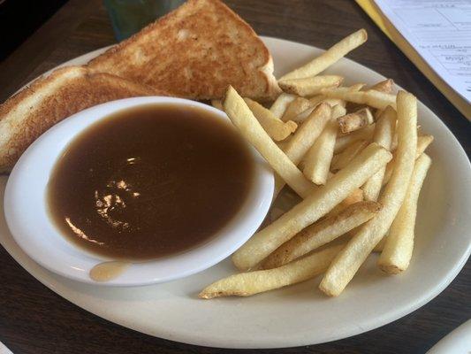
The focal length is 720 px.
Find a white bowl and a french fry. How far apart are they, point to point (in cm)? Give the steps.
White bowl: pixel (79, 259), depth ≈ 31.5 cm
French fry: pixel (388, 203), depth ≈ 34.1 cm
Difference across the image ≈ 14.4 cm
Depth difference = 34.1 - 31.5 = 2.6 cm
Total distance = √(difference across the image² + depth difference²) = √(14.4² + 2.6²) = 14.6 cm
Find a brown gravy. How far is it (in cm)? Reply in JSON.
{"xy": [149, 182], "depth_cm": 35.4}
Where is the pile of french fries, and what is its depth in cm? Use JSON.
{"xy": [330, 178], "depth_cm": 36.1}
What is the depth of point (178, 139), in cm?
38.0
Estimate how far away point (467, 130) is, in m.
0.439
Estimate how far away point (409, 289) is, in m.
0.328
